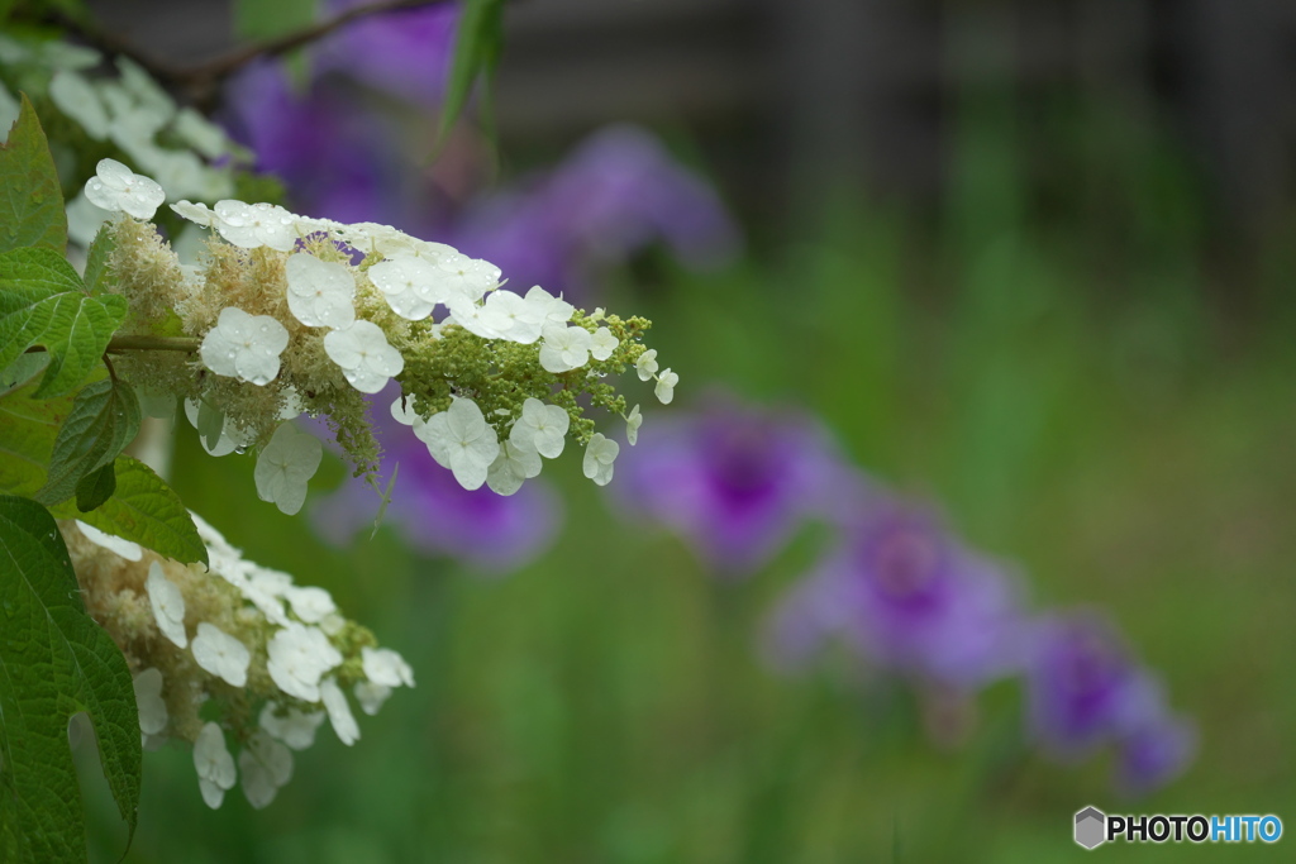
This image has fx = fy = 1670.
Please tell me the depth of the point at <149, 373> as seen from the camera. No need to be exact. About 59 centimeters from the camera.
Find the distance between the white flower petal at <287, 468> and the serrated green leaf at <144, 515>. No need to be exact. roughly 6 centimeters
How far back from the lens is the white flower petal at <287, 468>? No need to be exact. I'd estimate 60 centimeters.
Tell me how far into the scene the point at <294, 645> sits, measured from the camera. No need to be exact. Approximately 67 centimeters.
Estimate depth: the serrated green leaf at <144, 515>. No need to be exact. The camera is 61 centimeters from the serrated green leaf at <144, 515>.
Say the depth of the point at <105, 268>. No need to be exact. It's 60 centimeters away.
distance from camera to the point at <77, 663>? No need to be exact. About 59 centimeters from the camera.
